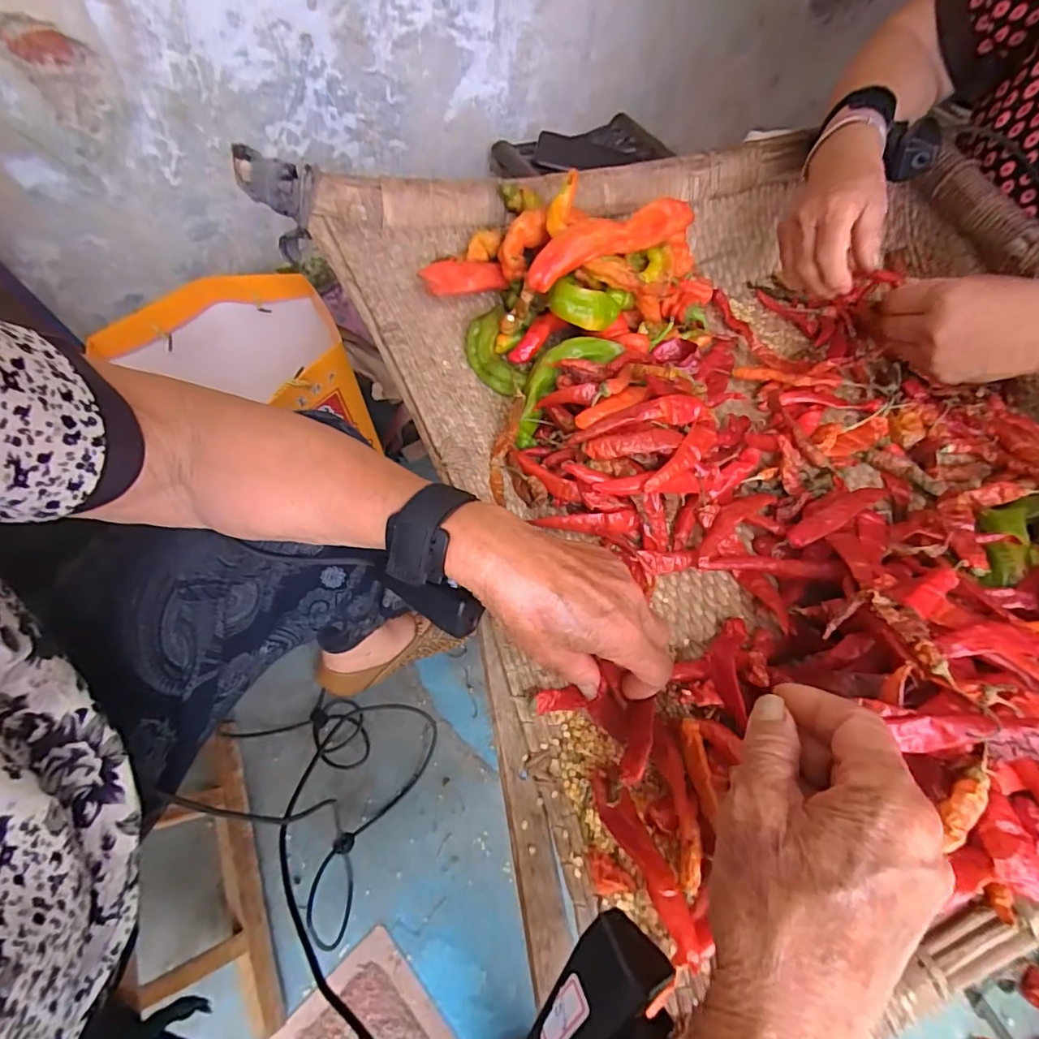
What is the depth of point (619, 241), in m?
0.408
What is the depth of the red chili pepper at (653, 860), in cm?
27.8
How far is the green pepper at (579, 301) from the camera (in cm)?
42.3
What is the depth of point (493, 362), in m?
0.448
